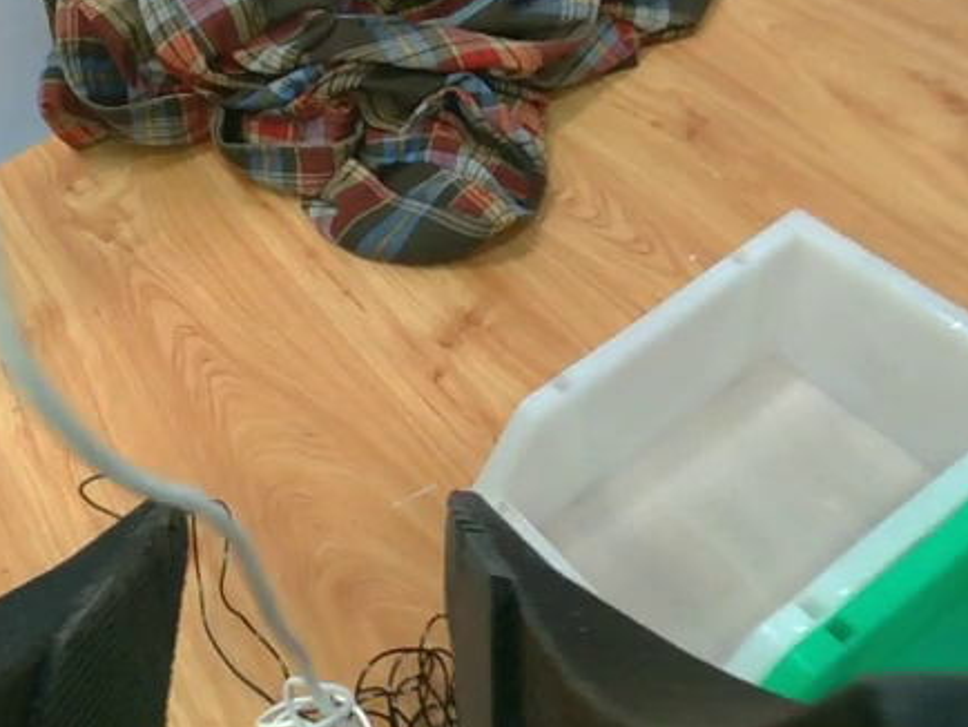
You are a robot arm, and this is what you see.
The side offset from the fingertips to the white plastic bin seen at (737, 460) works out to 0.165 m to the right.
Depth-wise, along the approach, the white plastic bin seen at (737, 460) lies in front of the fingers by 0.157 m.
